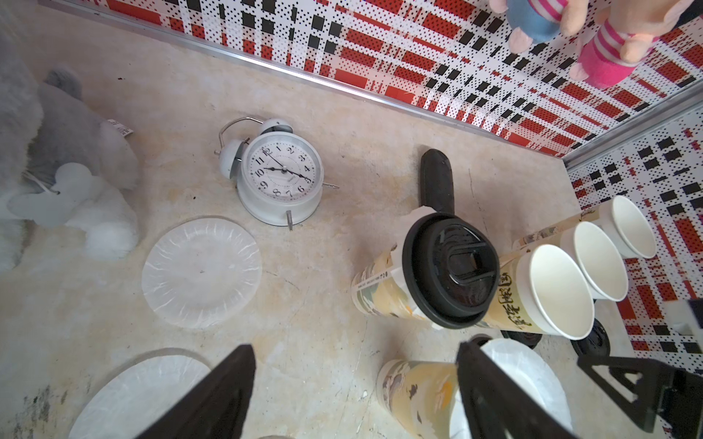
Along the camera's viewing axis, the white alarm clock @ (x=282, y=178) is 32 cm out.
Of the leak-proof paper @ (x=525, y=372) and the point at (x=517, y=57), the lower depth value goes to the leak-proof paper @ (x=525, y=372).
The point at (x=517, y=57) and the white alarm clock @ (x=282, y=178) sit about 51 cm from each other.
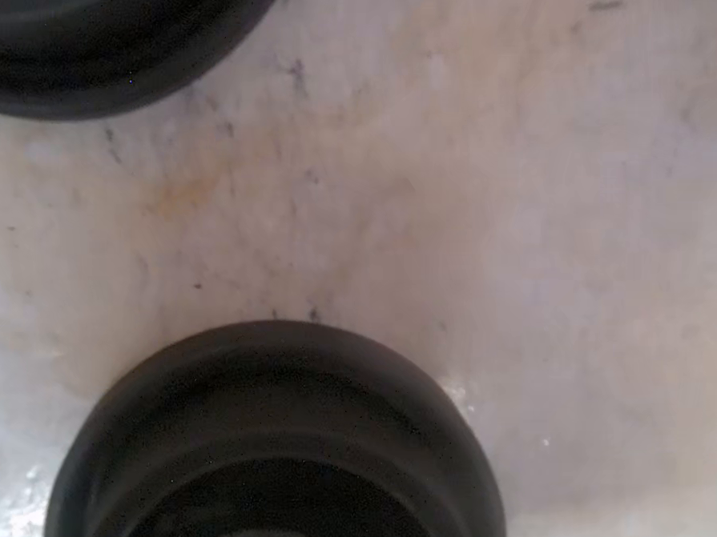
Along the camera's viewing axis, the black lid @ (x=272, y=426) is 8 cm out.
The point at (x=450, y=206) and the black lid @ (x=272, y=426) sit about 5 cm from each other.
